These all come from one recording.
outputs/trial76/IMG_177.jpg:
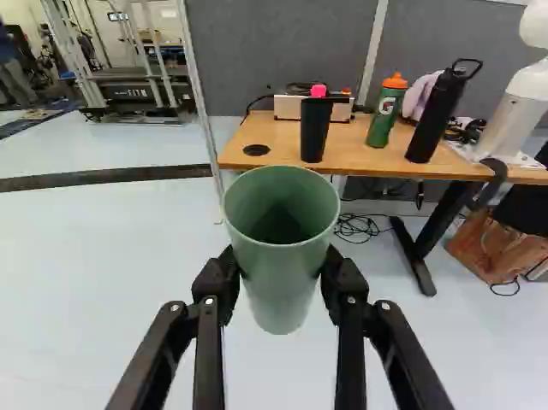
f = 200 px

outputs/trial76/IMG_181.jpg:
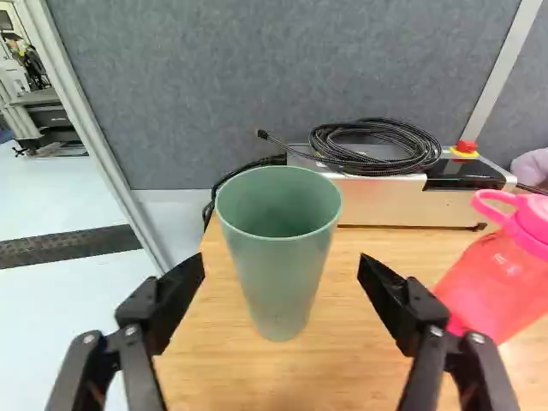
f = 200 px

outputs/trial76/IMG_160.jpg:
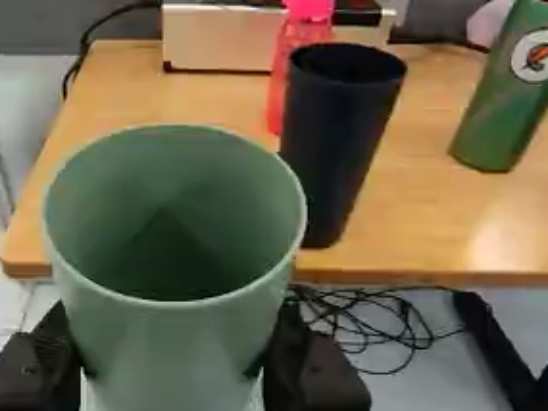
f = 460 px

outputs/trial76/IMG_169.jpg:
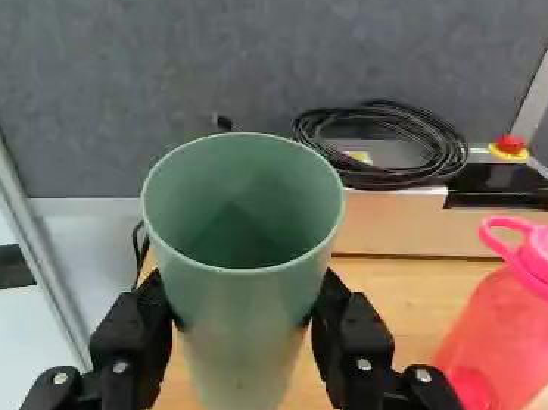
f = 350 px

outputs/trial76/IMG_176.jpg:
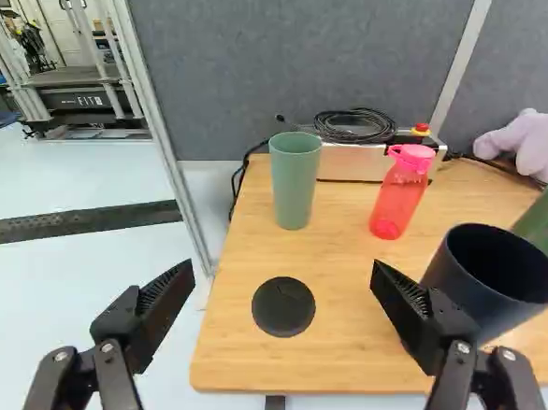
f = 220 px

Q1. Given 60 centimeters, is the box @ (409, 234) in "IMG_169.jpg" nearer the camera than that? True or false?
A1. true

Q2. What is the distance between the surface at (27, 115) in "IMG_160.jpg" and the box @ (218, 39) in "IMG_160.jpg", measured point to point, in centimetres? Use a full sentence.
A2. The straight-line distance between the surface at (27, 115) in "IMG_160.jpg" and the box @ (218, 39) in "IMG_160.jpg" is 51 centimeters.

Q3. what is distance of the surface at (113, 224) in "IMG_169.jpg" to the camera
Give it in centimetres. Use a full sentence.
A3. Measured from the camera, the surface at (113, 224) in "IMG_169.jpg" is 64 centimeters away.

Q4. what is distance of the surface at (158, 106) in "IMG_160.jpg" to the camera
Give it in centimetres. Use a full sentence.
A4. Judging by eye, the surface at (158, 106) in "IMG_160.jpg" is 64 centimeters from the camera.

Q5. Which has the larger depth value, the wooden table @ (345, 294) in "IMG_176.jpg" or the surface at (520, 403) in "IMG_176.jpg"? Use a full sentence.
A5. Given the wooden table @ (345, 294) in "IMG_176.jpg" and the surface at (520, 403) in "IMG_176.jpg", the farther one from the lens is the wooden table @ (345, 294) in "IMG_176.jpg".

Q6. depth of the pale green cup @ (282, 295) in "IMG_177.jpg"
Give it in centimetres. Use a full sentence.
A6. The z-distance from the camera to the pale green cup @ (282, 295) in "IMG_177.jpg" is 15 centimeters.

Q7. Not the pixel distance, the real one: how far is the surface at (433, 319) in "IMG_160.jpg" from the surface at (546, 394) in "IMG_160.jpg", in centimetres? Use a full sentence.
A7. The straight-line distance between the surface at (433, 319) in "IMG_160.jpg" and the surface at (546, 394) in "IMG_160.jpg" is 30 centimeters.

